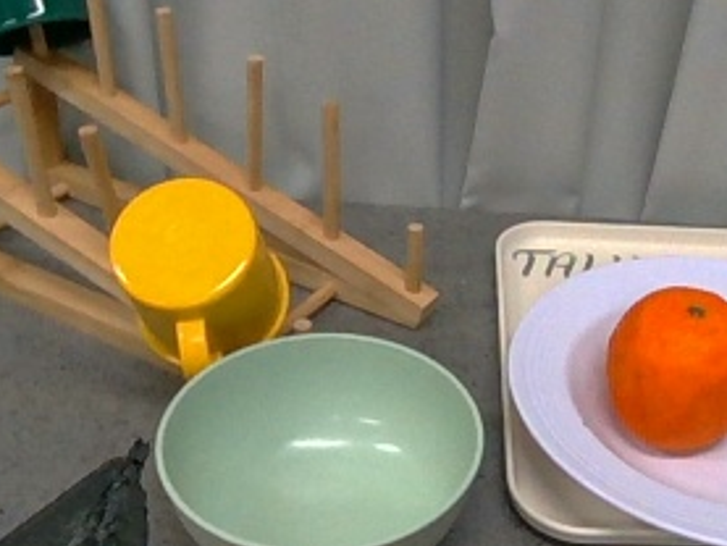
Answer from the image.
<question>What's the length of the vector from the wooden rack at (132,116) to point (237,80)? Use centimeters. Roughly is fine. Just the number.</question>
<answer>8</answer>
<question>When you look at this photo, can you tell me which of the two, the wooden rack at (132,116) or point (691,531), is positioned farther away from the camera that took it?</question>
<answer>wooden rack at (132,116)</answer>
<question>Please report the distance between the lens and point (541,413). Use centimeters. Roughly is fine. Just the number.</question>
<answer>50</answer>
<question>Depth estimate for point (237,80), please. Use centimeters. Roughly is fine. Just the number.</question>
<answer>70</answer>
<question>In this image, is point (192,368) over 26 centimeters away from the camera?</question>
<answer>Yep.</answer>
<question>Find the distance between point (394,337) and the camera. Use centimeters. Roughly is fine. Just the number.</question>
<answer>60</answer>
